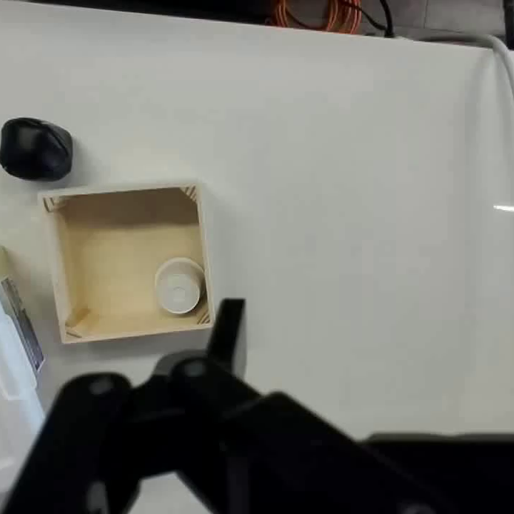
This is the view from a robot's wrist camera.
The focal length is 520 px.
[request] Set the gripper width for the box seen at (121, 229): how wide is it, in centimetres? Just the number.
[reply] 14.1
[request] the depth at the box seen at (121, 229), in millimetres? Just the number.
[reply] 504
